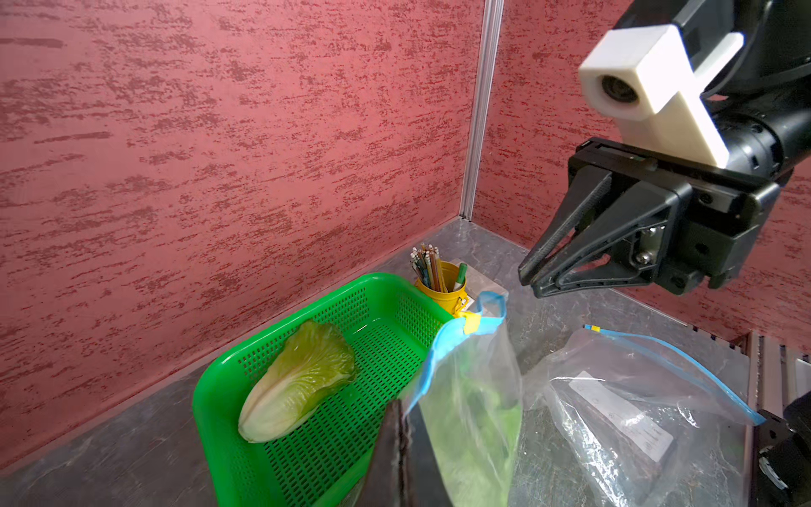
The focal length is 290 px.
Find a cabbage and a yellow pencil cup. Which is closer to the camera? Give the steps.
Cabbage: at (314, 366), depth ≈ 42.9 cm
Yellow pencil cup: at (452, 301), depth ≈ 53.3 cm
Compare the depths: 42.9 < 53.3
Answer: cabbage
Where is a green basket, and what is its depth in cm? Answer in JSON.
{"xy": [305, 469], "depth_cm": 40.0}
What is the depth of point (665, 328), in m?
0.612
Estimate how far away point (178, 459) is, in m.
0.413
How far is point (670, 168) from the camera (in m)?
0.165
